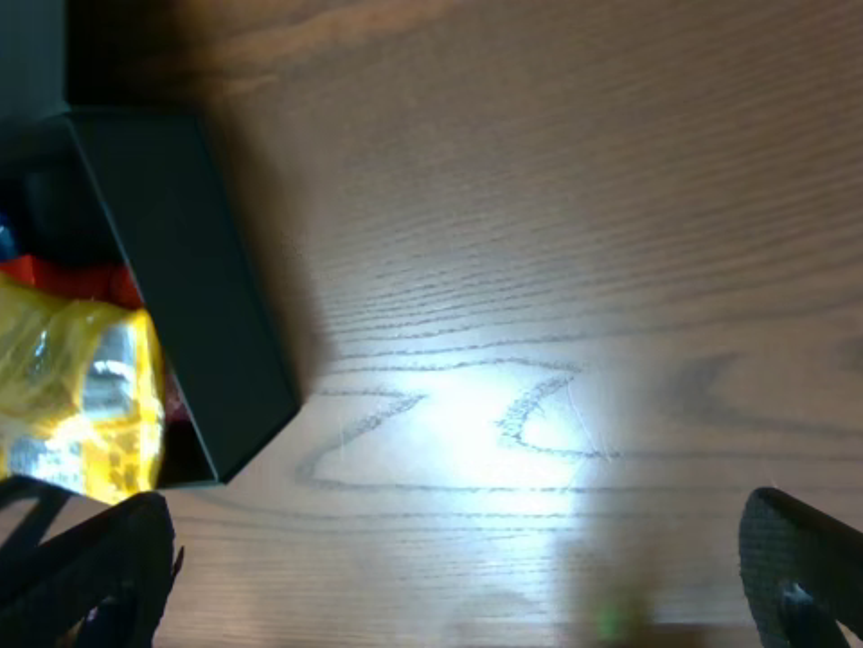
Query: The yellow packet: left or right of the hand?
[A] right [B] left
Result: B
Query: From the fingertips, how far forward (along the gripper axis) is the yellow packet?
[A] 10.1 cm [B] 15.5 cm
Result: B
